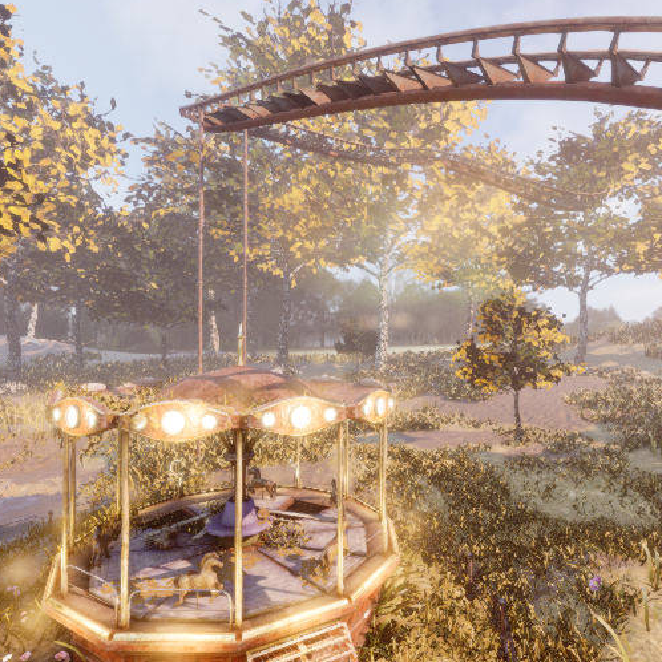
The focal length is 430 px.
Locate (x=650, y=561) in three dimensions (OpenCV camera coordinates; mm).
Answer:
(7231, 5220, 9084)

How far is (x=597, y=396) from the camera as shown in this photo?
25305mm

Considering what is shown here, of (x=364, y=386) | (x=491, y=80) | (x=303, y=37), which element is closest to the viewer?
(x=491, y=80)

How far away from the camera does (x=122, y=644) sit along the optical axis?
22.4 feet

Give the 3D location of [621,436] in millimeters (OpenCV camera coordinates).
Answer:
(13925, 5077, 19499)

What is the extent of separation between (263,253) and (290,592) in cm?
5900

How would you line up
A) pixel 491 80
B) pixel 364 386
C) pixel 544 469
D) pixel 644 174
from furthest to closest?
1. pixel 644 174
2. pixel 544 469
3. pixel 364 386
4. pixel 491 80

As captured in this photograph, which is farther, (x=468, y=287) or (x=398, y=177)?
(x=468, y=287)

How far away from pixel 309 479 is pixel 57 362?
63.4 m

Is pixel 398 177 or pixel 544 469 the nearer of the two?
pixel 544 469

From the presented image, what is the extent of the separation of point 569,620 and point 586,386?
24.8 m

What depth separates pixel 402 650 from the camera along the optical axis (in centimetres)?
835

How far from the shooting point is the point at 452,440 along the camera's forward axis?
71.8ft

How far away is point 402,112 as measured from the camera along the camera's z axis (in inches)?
1552

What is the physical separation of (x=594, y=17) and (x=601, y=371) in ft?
104

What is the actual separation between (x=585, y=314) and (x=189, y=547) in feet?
116

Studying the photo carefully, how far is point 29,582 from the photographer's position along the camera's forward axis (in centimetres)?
1066

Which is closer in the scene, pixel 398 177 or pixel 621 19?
pixel 621 19

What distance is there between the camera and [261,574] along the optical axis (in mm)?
8976

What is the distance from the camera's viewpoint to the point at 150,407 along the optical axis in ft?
22.9

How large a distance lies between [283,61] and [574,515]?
46.2m

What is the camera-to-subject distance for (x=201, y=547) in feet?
33.9

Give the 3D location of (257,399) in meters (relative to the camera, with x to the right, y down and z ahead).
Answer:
(-1.55, 1.47, 9.09)
